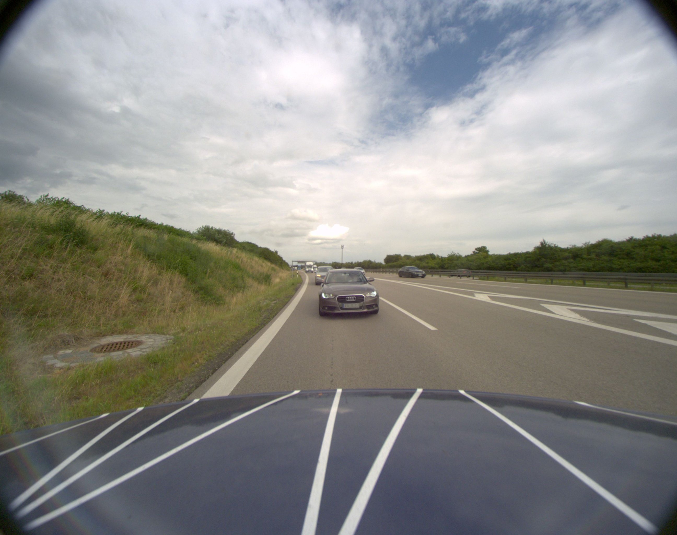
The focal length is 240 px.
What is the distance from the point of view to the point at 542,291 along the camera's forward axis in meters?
13.4

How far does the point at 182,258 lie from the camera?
1376 cm

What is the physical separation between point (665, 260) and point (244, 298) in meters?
41.2

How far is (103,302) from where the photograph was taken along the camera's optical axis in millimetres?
7044

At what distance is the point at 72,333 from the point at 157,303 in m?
3.66

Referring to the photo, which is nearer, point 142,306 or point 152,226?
point 142,306

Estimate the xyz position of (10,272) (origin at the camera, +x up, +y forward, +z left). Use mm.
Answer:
(-47, 6092, 8438)

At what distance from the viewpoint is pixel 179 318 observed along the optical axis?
8461 mm

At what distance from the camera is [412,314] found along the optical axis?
26.6 feet

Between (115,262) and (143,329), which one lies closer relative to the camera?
(143,329)

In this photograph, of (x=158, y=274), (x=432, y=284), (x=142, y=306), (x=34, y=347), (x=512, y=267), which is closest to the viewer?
(x=34, y=347)

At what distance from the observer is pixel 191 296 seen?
11.1m

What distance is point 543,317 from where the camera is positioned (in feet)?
23.6

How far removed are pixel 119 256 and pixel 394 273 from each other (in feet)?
99.0

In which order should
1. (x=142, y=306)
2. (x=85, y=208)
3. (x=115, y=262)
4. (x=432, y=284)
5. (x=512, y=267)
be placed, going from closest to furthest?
1. (x=142, y=306)
2. (x=115, y=262)
3. (x=432, y=284)
4. (x=85, y=208)
5. (x=512, y=267)

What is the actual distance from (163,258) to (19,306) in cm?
760

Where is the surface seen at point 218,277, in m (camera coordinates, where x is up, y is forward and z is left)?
(-0.51, 16.40, 8.36)

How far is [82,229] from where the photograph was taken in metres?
10.7

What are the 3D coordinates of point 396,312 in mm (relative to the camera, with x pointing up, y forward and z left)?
(-1491, 8497, -2012)

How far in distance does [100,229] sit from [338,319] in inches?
466

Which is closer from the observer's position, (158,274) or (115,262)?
(115,262)

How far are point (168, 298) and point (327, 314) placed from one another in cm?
693

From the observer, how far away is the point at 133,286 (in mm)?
8815
